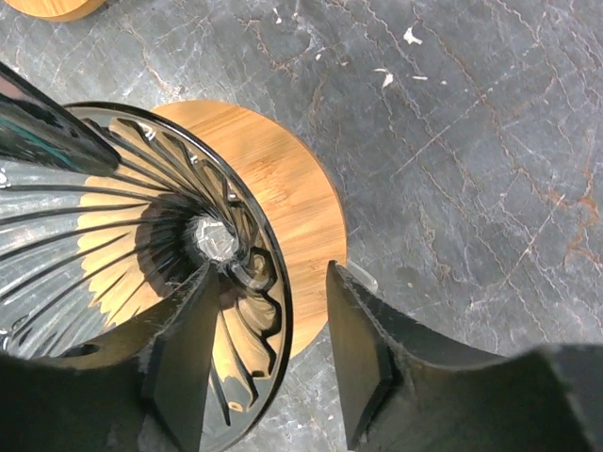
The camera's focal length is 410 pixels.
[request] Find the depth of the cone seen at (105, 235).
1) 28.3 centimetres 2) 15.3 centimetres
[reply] 2)
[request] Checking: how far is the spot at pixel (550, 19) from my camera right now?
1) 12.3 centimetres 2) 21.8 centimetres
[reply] 2)
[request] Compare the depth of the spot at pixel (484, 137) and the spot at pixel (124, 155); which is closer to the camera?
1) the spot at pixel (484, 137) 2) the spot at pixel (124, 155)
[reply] 2)
